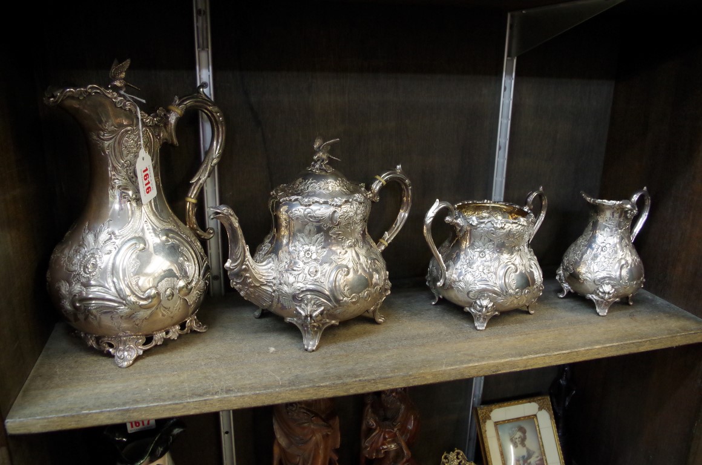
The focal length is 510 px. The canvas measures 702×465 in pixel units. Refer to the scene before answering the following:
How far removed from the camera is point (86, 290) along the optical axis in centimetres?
59

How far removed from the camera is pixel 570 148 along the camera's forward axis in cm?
94

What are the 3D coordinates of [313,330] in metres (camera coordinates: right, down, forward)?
(-0.05, 0.13, 0.66)

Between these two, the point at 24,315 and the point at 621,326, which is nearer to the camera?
the point at 24,315

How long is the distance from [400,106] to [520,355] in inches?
16.9

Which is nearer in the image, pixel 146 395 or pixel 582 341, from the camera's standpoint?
pixel 146 395

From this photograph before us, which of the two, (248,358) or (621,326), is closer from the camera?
(248,358)

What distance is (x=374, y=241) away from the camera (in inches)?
35.1

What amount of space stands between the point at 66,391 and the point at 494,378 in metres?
0.79

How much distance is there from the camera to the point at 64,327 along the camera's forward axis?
0.70 m

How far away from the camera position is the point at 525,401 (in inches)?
40.4

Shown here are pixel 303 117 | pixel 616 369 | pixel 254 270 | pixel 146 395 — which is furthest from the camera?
pixel 616 369

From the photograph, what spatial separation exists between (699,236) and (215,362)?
2.42 ft

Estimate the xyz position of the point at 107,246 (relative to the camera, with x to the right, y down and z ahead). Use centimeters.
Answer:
(-29, 2, 61)

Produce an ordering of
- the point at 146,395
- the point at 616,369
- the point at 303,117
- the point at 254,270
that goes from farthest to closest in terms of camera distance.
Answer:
the point at 616,369
the point at 303,117
the point at 254,270
the point at 146,395

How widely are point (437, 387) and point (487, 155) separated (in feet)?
1.52

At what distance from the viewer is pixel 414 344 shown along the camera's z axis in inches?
27.4

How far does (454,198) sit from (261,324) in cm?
40

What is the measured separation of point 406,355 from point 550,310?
11.4 inches

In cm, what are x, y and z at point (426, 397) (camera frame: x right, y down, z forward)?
(15, 33, 101)

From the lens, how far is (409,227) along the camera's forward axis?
2.93 feet

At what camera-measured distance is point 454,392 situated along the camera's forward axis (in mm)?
1022

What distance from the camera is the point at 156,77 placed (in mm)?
719
